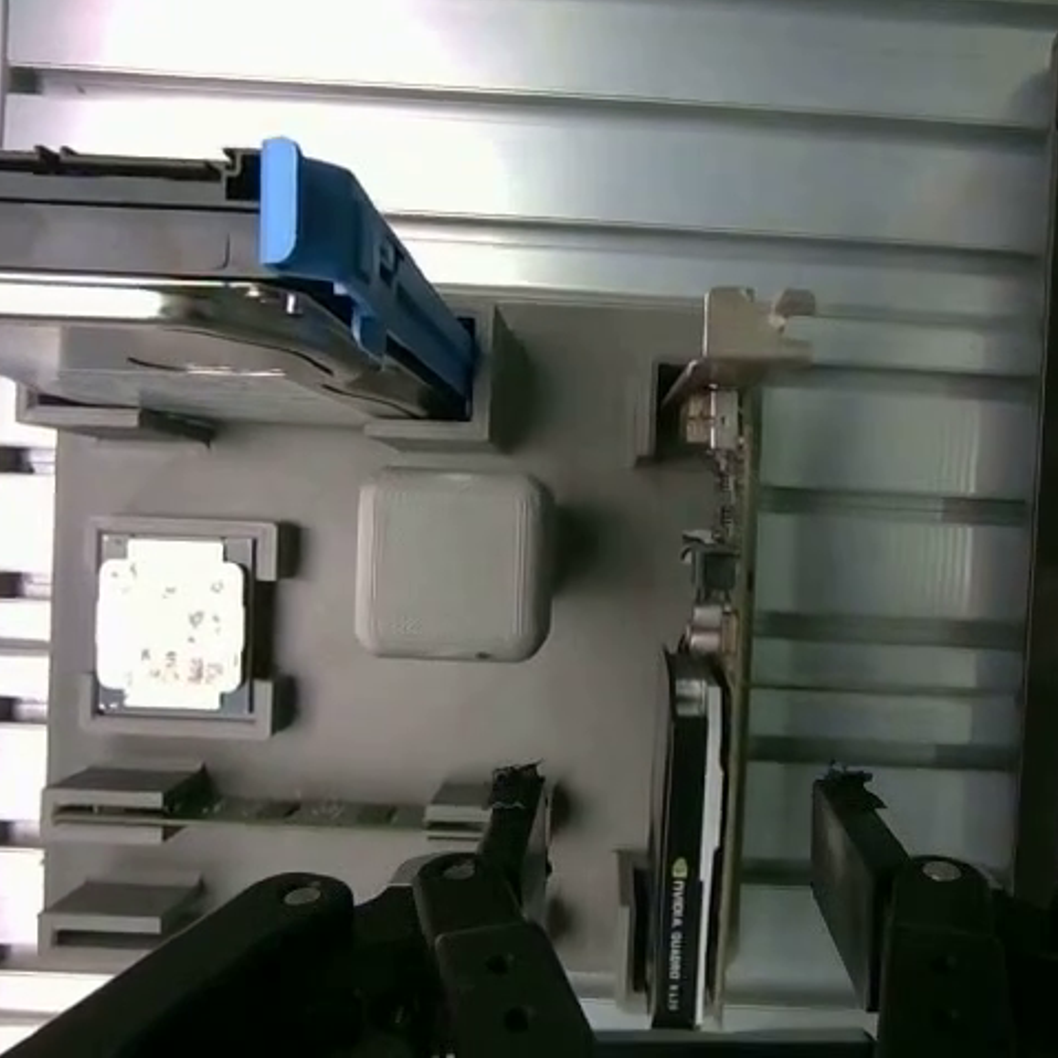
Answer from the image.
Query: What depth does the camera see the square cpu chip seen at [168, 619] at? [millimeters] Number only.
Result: 255
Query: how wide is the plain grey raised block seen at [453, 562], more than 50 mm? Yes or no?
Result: no
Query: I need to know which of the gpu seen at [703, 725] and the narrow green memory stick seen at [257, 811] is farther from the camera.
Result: narrow green memory stick
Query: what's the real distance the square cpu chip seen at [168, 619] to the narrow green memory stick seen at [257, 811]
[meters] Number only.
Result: 0.062
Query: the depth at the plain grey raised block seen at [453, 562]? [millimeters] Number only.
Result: 131
